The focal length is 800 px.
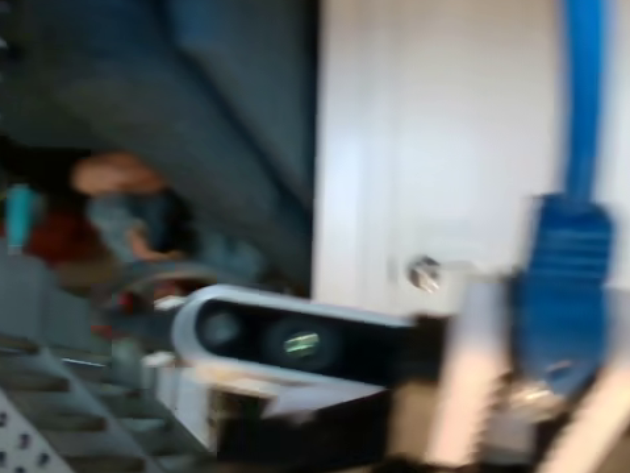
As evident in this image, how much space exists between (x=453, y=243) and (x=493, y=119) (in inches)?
11.51

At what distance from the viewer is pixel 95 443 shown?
166.17 inches

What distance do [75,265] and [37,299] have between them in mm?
547

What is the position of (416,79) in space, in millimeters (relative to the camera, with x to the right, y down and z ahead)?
(236, -364, 1868)

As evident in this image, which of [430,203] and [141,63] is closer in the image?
[141,63]

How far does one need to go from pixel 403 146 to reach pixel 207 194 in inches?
20.56

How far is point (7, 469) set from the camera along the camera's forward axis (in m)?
3.73

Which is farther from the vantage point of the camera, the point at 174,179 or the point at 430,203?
the point at 430,203

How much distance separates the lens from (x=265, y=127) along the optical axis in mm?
1502

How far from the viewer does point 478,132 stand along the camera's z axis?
1.80 meters

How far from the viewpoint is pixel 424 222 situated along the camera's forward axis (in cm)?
182.2

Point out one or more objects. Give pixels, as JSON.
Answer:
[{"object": "blue plug boot", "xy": [563, 262]}]

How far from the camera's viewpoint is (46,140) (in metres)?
2.00

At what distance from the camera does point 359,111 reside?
6.235ft

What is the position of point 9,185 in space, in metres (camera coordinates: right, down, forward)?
(-1.200, -0.201, 3.248)

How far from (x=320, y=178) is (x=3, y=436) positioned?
259.2cm

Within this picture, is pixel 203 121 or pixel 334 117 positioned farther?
pixel 334 117

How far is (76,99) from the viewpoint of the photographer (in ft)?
3.59
